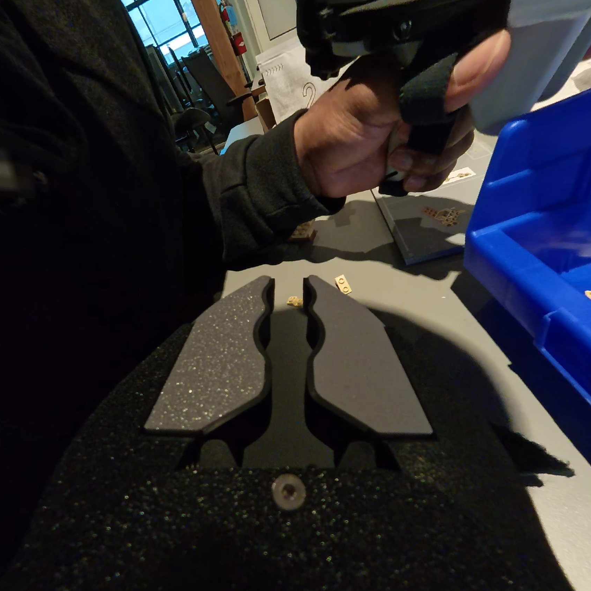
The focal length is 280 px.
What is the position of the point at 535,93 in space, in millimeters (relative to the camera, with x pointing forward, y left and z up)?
(124, -102, 86)

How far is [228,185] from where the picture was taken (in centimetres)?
25.8

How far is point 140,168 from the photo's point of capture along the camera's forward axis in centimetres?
20.5

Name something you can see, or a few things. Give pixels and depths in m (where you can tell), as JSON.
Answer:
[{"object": "grey instruction booklet", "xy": [423, 232], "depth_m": 0.246}, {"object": "tan two-stud plate", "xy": [343, 284]}, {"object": "grey tabletop", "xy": [405, 312], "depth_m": 0.201}]

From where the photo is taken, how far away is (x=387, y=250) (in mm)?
252

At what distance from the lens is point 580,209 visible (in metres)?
0.157

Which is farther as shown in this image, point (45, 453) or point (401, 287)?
point (401, 287)

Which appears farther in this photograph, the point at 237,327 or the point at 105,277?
the point at 105,277

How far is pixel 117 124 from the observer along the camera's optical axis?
0.185 m

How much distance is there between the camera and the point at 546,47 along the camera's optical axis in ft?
0.365

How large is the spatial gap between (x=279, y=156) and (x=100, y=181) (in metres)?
0.129

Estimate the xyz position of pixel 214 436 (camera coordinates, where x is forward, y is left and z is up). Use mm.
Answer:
(63, 19, -32)

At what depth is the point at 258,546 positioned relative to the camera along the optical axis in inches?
1.68

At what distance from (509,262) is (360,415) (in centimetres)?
12.5

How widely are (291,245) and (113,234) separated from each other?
17.7 centimetres

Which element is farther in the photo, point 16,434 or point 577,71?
point 577,71

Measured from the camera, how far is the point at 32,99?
0.133 meters

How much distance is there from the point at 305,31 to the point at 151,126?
0.130 m
